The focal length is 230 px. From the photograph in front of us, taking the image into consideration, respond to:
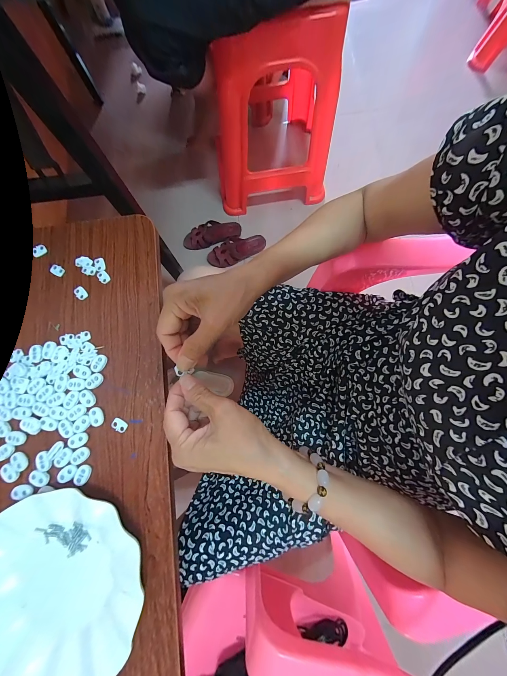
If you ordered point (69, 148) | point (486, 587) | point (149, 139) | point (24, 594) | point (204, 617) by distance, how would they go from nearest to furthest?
point (486, 587) < point (24, 594) < point (69, 148) < point (204, 617) < point (149, 139)

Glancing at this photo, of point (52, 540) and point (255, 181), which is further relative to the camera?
point (255, 181)

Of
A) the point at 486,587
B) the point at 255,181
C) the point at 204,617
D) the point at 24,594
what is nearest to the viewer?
the point at 486,587

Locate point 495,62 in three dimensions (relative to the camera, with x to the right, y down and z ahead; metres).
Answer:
(1.102, -1.252, 1.065)

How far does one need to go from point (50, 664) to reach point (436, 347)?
1.632 ft

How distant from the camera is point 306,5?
0.474 meters

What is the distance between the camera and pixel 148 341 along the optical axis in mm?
309

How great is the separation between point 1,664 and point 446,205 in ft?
2.057

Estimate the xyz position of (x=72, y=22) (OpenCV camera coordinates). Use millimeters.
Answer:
(-771, -1343, 996)

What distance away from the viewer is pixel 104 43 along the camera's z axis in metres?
1.062

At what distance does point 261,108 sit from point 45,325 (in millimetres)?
1148

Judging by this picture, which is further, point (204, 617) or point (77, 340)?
point (204, 617)

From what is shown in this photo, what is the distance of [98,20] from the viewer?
1.005 metres

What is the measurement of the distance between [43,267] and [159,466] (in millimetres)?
313

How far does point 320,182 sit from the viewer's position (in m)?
0.868

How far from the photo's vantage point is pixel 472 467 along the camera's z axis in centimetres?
17.2

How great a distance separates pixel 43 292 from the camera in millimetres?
321

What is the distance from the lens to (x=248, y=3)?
43.4cm

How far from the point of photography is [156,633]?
9.66 inches

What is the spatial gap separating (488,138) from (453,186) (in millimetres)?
31

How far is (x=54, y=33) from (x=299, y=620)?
69.73 inches

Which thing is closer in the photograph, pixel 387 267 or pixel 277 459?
pixel 277 459

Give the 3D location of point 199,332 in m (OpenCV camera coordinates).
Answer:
(-0.052, -0.005, 0.224)
